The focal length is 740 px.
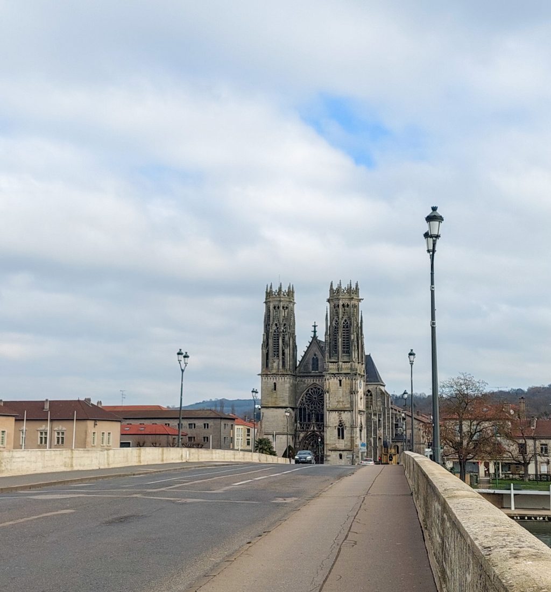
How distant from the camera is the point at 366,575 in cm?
930

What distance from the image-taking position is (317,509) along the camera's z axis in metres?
17.1

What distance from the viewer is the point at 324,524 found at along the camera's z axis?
1421cm

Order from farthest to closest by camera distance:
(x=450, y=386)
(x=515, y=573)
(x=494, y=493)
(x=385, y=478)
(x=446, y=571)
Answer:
1. (x=450, y=386)
2. (x=494, y=493)
3. (x=385, y=478)
4. (x=446, y=571)
5. (x=515, y=573)

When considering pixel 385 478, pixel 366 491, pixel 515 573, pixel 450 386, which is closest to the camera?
pixel 515 573

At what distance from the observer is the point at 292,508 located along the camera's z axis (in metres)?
17.2

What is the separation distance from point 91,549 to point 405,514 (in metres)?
7.60

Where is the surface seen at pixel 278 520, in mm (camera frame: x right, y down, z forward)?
(71, 4521, 14906)

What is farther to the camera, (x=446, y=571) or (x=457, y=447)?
(x=457, y=447)

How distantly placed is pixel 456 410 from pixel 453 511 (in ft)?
195

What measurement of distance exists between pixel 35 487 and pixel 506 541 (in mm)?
18820

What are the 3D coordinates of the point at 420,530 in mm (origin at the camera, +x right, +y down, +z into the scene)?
(2585, 4177, 13172)

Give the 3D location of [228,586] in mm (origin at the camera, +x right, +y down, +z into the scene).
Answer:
(-536, 3352, 8516)

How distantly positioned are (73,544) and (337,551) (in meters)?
3.89

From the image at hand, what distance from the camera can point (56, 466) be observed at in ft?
92.2

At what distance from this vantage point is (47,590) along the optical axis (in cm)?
794

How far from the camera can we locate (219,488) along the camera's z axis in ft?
72.1

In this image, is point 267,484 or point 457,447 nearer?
point 267,484

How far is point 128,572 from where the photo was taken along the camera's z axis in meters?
9.02

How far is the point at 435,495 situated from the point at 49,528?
6.44 meters

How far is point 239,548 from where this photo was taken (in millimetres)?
11219

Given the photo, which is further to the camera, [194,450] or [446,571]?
[194,450]

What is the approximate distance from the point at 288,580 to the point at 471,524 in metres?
3.95
